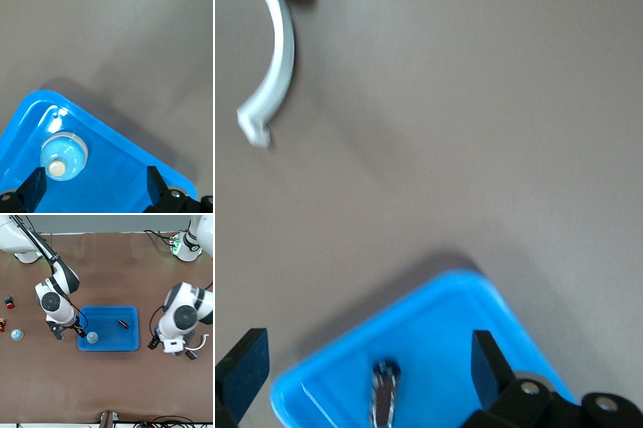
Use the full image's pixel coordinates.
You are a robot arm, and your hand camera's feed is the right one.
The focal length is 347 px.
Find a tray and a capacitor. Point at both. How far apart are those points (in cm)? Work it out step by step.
Tray: pixel (460, 312), depth ≈ 34.2 cm
Capacitor: pixel (386, 402), depth ≈ 34.7 cm
Gap across the image ≈ 11.8 cm
Depth gap = 34.7 − 34.2 = 0.5 cm
Total distance = √(gap across the image² + depth gap²) = √(11.8² + 0.5²) = 11.8 cm
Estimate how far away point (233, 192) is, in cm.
34.4
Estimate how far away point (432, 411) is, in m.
0.372
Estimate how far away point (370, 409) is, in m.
0.357
